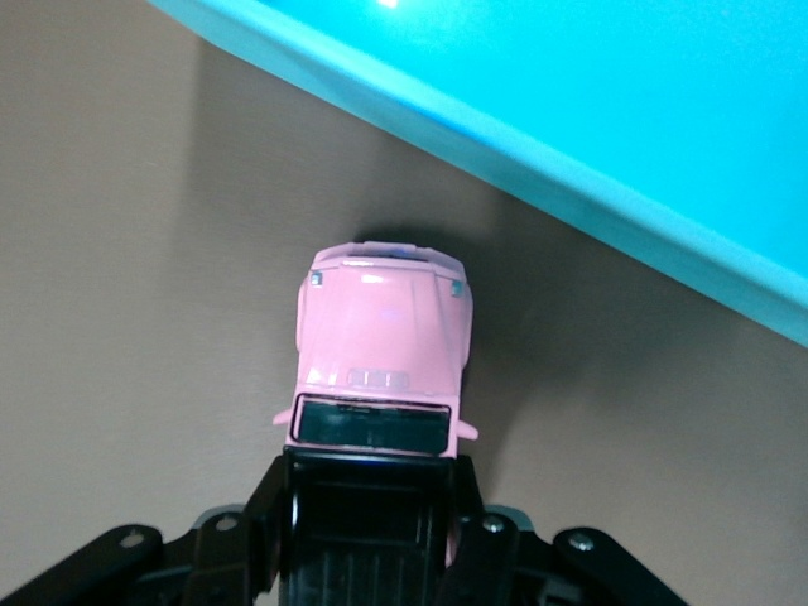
1. Give your best guess for how wide the pink jeep toy at x=383, y=308 is.
(1) 2.0 centimeters
(2) 7.1 centimeters
(3) 3.1 centimeters
(4) 4.7 centimeters
(4) 4.7 centimeters
2. Say which is more distant from the camera: the turquoise bin at x=663, y=107 or the pink jeep toy at x=383, y=308.
(1) the pink jeep toy
(2) the turquoise bin
(2) the turquoise bin
